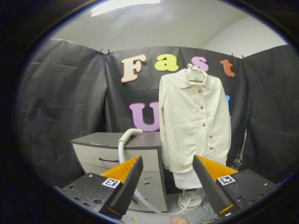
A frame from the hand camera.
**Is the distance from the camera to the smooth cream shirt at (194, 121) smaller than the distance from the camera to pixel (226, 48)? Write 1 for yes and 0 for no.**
1

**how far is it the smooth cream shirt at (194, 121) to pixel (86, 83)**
around 94.3 cm

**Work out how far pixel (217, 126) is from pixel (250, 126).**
around 78.6 cm

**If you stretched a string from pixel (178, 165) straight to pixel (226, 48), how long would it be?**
around 172.9 cm

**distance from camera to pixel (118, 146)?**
around 42.2 cm

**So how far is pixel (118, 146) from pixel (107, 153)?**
around 7.9 cm

